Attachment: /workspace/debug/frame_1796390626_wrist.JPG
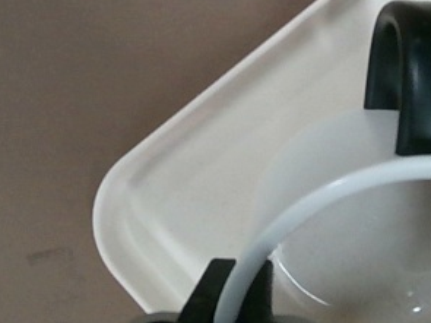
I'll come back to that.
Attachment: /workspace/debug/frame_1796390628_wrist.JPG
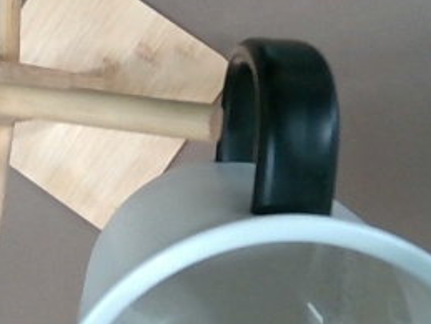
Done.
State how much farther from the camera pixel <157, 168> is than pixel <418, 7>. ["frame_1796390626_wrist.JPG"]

10.5 cm

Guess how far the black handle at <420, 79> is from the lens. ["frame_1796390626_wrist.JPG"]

11.0 cm

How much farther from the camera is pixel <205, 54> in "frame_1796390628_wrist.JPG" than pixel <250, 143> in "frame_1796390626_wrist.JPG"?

26.4 cm

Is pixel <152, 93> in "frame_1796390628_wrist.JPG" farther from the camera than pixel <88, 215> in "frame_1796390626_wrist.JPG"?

Yes

